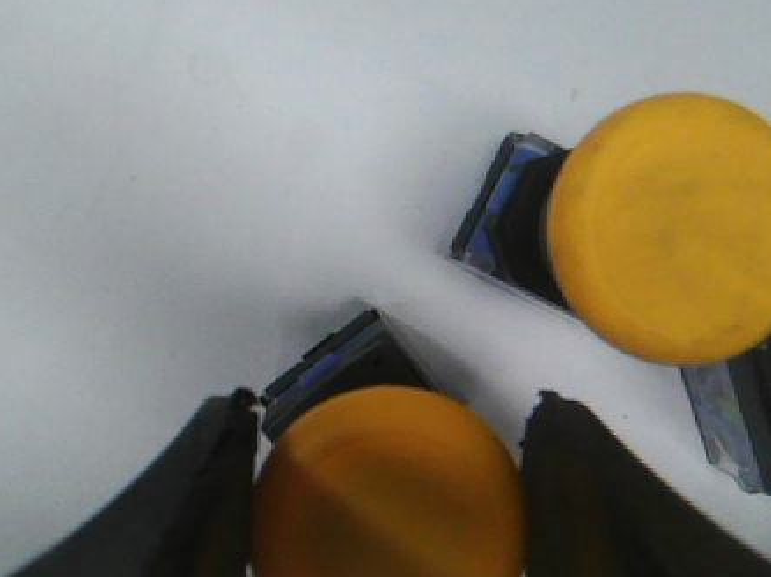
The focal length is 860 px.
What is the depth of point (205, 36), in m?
0.188
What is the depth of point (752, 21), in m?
0.201
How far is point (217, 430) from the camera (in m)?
0.111
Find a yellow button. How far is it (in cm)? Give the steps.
Position in the image: (388, 525)
Edge pixels: (252, 528), (523, 528)
Size in pixels = 523 - 252 = 271 px
Real size ≈ 3.7 cm
Distance = focal length × real size / size in pixels = 860 × 3.7 / 271 = 11.7 cm
